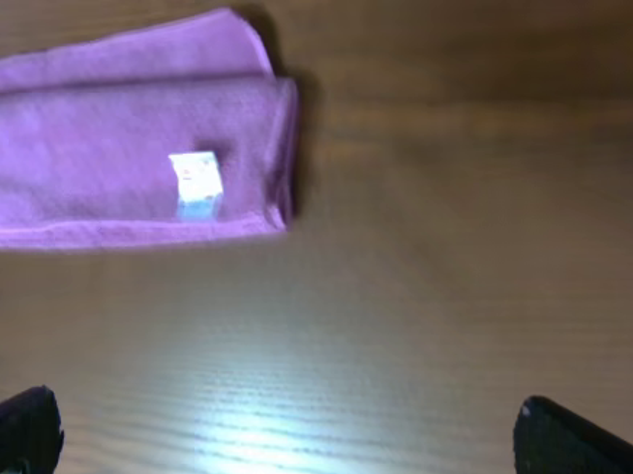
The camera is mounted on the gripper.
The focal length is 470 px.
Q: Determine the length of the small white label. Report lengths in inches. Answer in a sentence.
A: The overall length of the small white label works out to 1.3 inches.
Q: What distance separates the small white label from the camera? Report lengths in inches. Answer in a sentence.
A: Seen from the camera, the small white label lies at a depth of 9.0 inches.
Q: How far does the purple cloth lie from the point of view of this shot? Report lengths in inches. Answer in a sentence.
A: The distance from the camera to the purple cloth is 10.6 inches.
